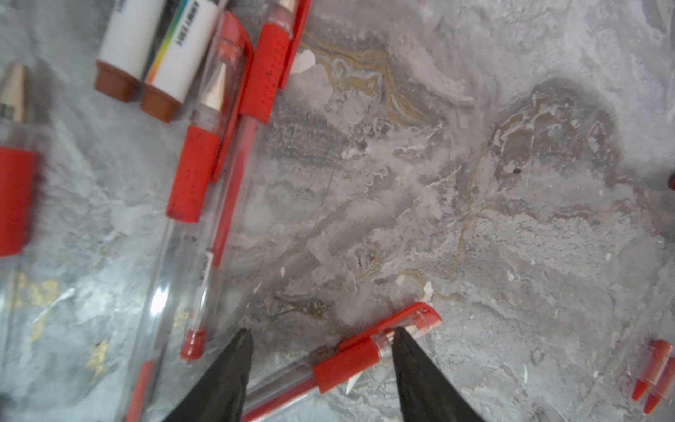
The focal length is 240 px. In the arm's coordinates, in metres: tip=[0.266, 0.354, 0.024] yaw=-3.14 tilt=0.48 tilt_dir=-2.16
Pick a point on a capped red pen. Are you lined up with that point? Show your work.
Capped red pen: at (347, 359)
Spot straight below the gripper: (318, 326)
Error right in the image ~ 0.012 m
Error up in the image ~ -0.013 m
Image right, in the arm's axes = (cos(yaw), sin(yaw)) = (cos(-3.14), sin(-3.14)) = (-1.000, -0.002)
Image up, in the arm's axes = (-sin(yaw), cos(yaw)) = (0.002, -1.000)
Move = error right * image right + error up * image up = 0.012 * (-1.000, -0.002) + (-0.013) * (0.002, -1.000) = (-0.012, 0.013) m
Goal = tip + move = (0.266, 0.354) + (-0.012, 0.013) = (0.254, 0.367) m
Length of the move = sqrt((-0.012)**2 + 0.013**2) = 0.018 m
Lined up (within 0.02 m)? 0.018 < 0.02, so yes
